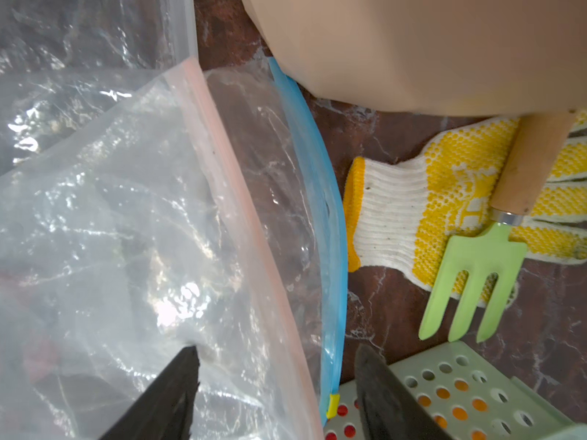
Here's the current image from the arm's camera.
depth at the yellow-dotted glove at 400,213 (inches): 7
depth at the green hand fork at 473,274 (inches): 8
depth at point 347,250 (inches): 7
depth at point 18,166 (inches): 5
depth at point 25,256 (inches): 5
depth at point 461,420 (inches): 7
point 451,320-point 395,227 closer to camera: point 395,227
